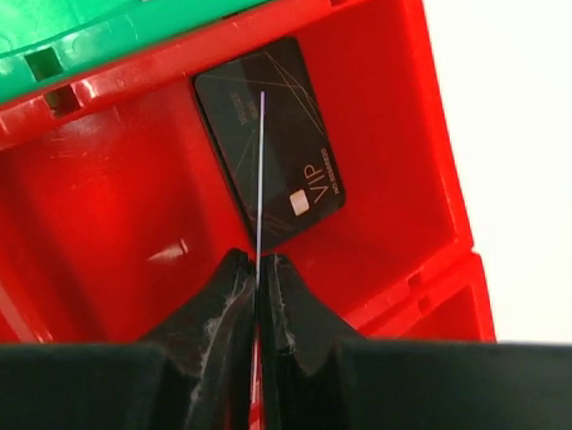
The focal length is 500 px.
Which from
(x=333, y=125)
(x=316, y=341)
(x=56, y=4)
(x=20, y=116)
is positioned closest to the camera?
(x=316, y=341)

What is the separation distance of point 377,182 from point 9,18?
16.3 cm

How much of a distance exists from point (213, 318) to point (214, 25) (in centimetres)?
8.6

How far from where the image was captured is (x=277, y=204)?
0.782 feet

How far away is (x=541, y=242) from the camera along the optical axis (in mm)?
368

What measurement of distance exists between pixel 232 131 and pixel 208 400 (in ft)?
0.599

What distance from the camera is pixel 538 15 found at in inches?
12.47

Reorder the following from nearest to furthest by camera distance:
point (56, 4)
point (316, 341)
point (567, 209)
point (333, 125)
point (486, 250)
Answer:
point (316, 341)
point (56, 4)
point (333, 125)
point (486, 250)
point (567, 209)

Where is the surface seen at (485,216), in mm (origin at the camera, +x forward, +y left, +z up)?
(331, -131, -1)

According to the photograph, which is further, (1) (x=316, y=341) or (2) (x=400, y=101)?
(2) (x=400, y=101)

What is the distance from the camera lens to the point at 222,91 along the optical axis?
0.213 m

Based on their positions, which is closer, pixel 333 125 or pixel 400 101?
pixel 400 101

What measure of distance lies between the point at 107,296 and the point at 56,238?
34 mm

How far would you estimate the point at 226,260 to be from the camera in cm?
12.8

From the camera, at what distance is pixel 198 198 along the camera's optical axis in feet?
0.734

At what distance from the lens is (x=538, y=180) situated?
0.351 meters

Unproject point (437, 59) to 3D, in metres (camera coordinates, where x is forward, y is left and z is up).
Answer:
(0.282, -0.086, 0.088)

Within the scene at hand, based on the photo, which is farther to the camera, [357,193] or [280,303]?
[357,193]

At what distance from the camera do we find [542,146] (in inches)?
13.61

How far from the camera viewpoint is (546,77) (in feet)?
1.092

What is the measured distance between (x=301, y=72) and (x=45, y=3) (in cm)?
11.0

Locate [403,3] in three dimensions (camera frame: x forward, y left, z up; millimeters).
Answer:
(165, -40, 71)

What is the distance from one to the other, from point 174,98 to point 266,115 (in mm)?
42
